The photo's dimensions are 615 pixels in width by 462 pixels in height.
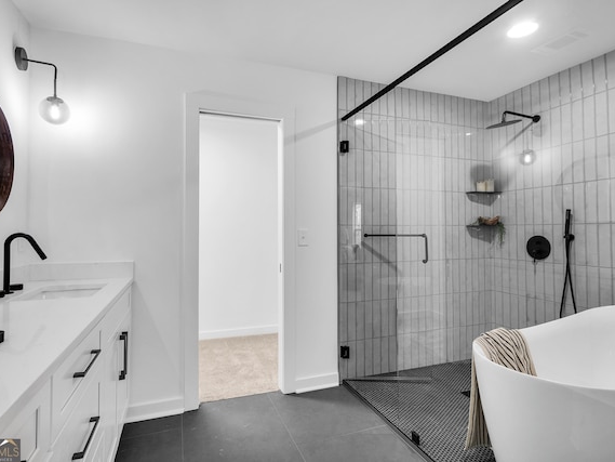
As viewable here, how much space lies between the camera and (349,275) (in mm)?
2667

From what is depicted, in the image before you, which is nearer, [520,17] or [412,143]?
[520,17]

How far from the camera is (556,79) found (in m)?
1.43

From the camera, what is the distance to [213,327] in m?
3.77

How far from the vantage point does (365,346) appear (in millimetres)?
2635

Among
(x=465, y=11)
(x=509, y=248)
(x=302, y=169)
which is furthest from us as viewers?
(x=302, y=169)

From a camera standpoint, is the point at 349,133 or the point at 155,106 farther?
the point at 349,133

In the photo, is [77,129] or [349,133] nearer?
[77,129]

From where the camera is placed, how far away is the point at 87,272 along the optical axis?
2.04 metres

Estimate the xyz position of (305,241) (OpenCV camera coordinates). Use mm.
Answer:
(-20, 84, 2567)

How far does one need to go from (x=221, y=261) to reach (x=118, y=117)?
203cm

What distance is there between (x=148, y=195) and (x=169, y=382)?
127 cm

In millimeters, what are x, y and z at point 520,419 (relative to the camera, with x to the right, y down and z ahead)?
(832, 736, 1321)

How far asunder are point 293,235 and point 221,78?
4.13 feet

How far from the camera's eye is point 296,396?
96.8 inches

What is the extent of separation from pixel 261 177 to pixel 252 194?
0.22 m

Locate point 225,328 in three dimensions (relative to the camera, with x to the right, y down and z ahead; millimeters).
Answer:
(-961, 1133, 3817)

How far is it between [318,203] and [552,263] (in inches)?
61.3

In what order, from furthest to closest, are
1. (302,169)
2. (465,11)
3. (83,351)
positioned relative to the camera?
(302,169) → (465,11) → (83,351)

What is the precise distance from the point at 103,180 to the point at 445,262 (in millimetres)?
2172

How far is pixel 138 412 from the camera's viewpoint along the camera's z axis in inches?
83.5

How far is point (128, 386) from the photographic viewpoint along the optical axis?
6.67 feet

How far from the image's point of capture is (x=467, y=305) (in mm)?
1782
